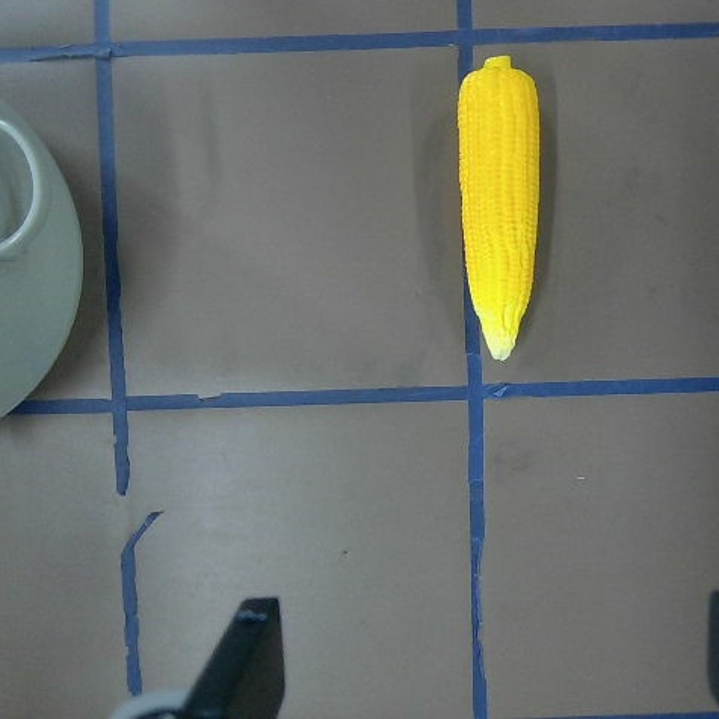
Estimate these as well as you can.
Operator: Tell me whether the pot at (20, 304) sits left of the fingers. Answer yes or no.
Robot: yes
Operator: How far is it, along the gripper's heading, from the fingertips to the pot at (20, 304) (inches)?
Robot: around 9.0 in
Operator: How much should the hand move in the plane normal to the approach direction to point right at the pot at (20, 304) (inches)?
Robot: left by 9.6 in; up by 2.5 in
